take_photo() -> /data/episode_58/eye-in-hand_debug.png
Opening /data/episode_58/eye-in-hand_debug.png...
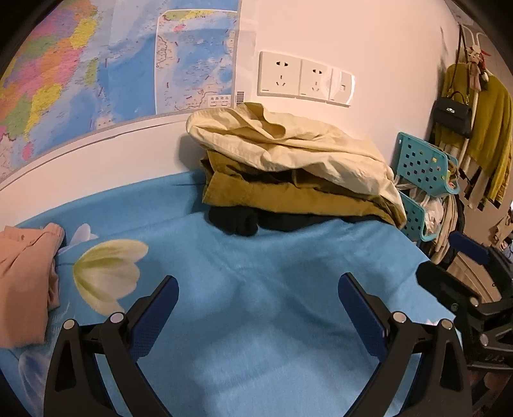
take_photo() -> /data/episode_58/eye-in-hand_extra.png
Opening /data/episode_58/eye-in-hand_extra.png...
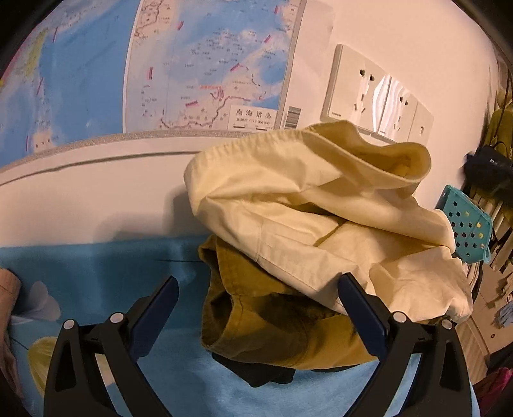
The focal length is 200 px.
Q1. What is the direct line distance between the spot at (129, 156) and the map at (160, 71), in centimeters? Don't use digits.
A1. five centimetres

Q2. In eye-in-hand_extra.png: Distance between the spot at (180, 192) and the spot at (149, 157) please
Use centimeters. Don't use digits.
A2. three centimetres

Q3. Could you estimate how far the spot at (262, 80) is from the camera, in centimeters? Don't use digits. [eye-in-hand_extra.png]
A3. nine centimetres

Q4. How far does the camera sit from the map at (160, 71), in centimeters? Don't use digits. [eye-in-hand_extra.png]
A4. seven centimetres

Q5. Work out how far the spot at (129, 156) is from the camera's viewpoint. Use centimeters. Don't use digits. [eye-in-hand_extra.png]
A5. nine centimetres

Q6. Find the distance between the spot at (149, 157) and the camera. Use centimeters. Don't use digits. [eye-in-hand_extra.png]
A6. nine centimetres

